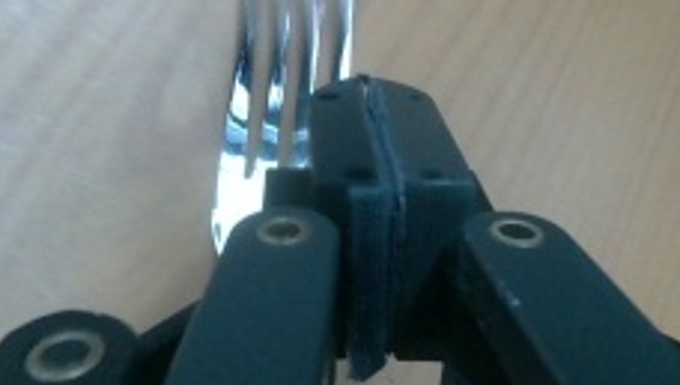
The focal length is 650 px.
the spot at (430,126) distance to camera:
10 centimetres
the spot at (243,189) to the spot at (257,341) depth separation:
6 centimetres
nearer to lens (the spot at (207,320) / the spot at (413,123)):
the spot at (207,320)
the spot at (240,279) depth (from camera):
7 centimetres
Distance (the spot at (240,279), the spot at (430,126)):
4 centimetres
